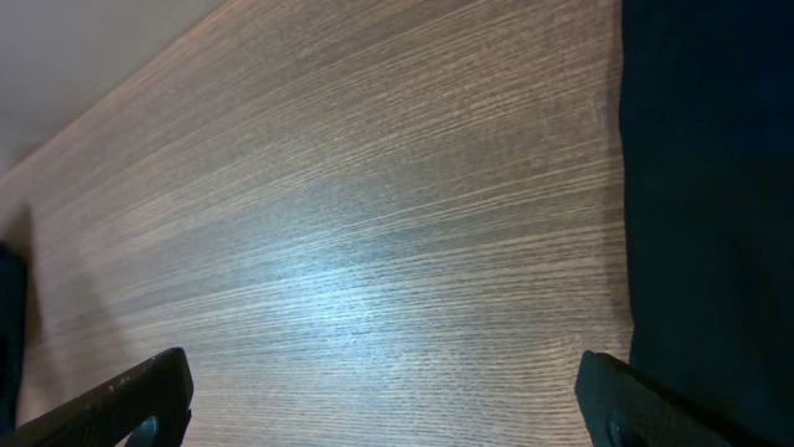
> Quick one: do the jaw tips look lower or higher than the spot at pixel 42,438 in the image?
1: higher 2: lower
1
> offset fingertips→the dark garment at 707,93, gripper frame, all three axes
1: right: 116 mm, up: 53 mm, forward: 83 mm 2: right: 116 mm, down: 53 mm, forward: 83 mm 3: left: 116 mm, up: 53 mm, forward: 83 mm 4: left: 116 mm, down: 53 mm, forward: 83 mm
1
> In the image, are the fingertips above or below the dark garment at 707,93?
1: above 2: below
2
